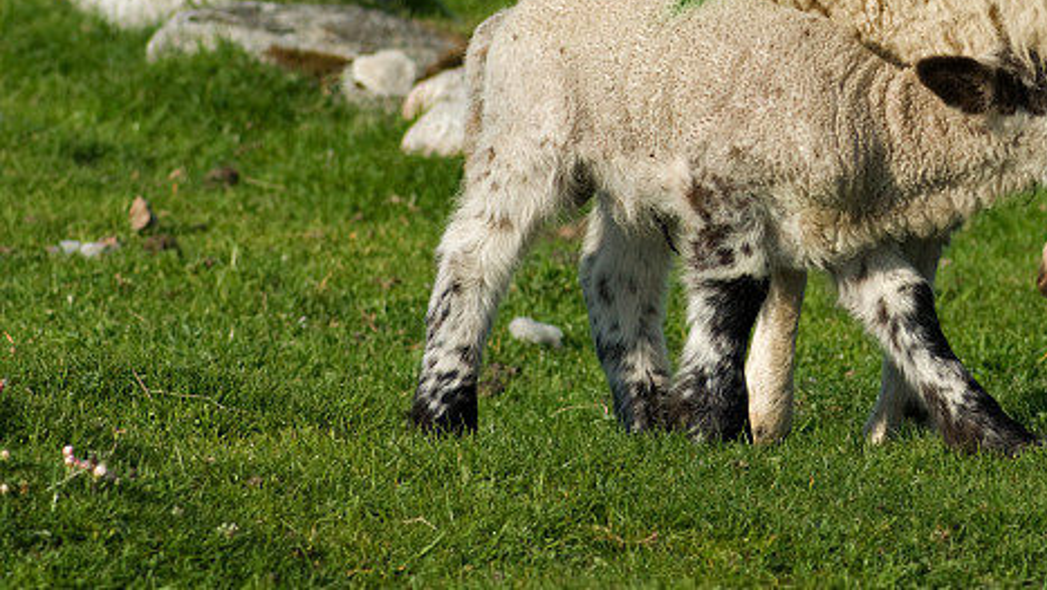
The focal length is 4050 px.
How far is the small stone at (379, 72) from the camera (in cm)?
2182.8
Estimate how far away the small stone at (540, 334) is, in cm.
1637.5
